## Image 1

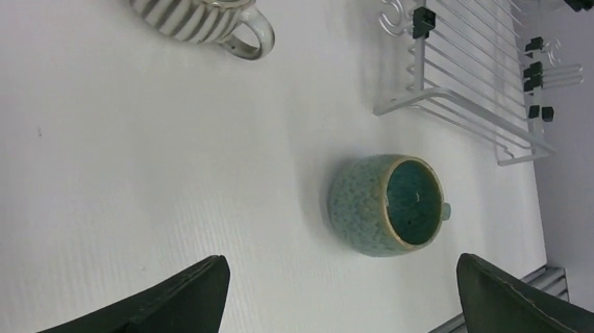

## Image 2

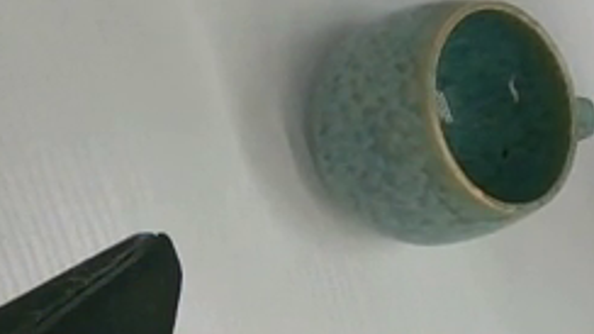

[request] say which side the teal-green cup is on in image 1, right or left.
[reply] right
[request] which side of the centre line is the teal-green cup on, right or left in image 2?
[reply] right
